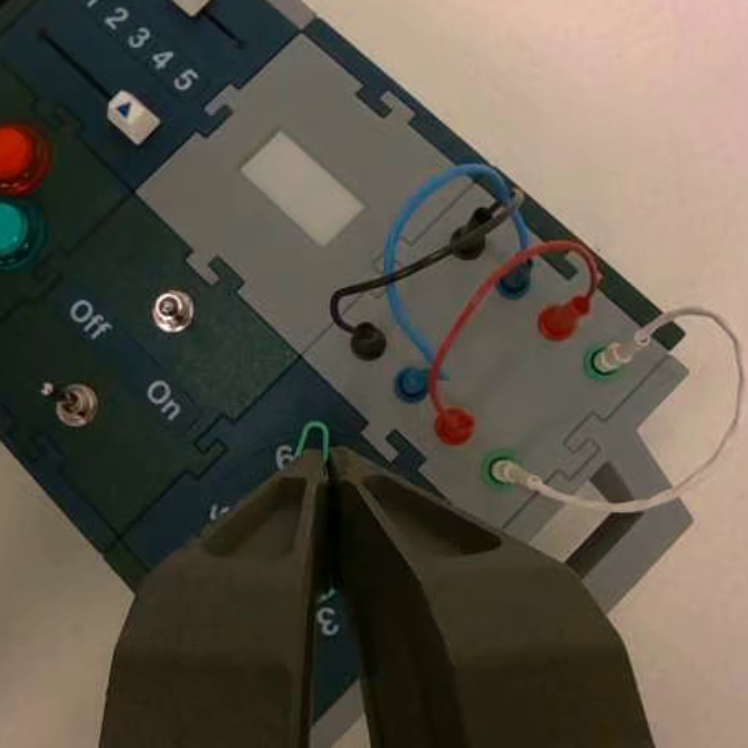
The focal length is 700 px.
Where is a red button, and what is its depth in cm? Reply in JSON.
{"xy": [12, 145], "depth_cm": 29.3}
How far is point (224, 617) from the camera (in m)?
0.074
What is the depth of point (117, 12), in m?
0.309
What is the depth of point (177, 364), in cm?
28.2
